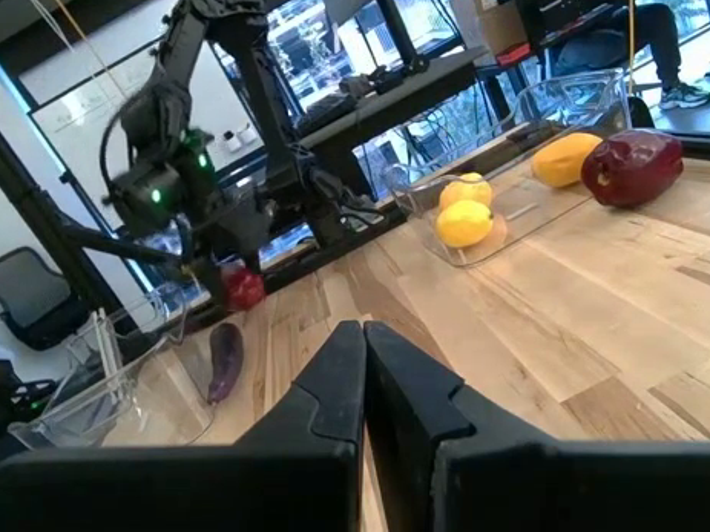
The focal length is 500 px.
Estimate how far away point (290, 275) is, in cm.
77.7
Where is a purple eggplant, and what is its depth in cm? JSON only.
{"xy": [226, 334], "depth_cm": 64.1}
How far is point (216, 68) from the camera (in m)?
3.00
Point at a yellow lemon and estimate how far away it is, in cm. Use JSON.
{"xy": [463, 224], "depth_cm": 53.7}
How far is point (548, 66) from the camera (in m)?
2.28
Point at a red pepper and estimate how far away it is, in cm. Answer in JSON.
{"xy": [635, 164], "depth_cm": 44.7}
